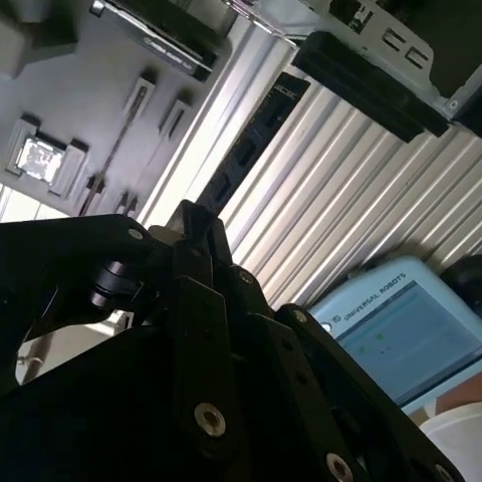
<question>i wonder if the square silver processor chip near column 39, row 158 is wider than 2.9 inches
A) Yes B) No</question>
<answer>B</answer>
